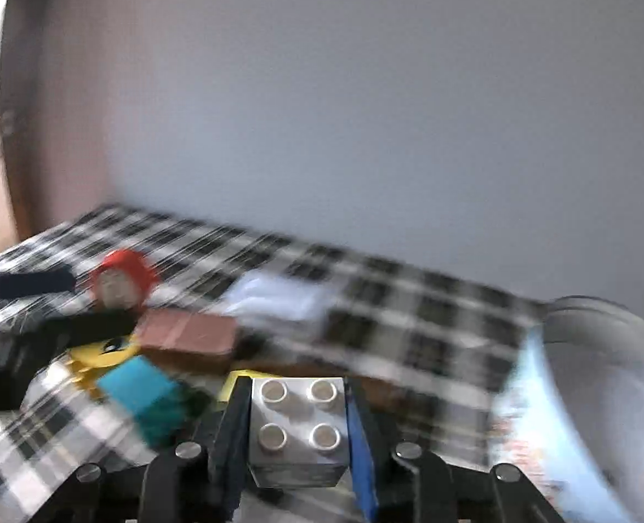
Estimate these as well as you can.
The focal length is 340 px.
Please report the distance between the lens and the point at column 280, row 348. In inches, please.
9.6 inches
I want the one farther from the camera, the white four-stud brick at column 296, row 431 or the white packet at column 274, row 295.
the white packet
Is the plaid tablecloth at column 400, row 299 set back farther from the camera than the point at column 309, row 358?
yes
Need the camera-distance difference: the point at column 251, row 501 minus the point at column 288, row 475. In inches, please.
1.3 inches
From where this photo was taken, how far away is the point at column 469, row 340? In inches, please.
10.9 inches
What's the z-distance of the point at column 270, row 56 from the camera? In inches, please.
14.4 inches
